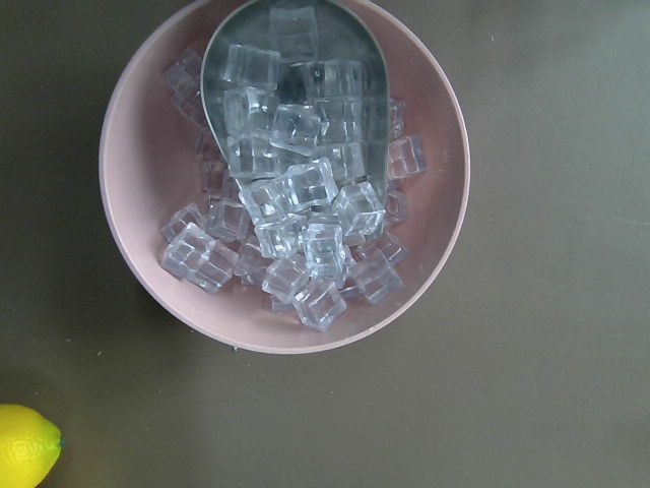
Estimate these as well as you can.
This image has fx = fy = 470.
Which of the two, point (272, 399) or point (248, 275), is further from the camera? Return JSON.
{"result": "point (272, 399)"}

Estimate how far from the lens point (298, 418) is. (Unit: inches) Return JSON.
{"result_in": 14.7}

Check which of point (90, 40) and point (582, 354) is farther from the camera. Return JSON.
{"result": "point (582, 354)"}

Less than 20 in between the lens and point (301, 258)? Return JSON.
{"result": true}

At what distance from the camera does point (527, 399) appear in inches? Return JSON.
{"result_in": 15.6}

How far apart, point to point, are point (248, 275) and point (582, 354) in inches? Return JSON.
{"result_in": 11.5}

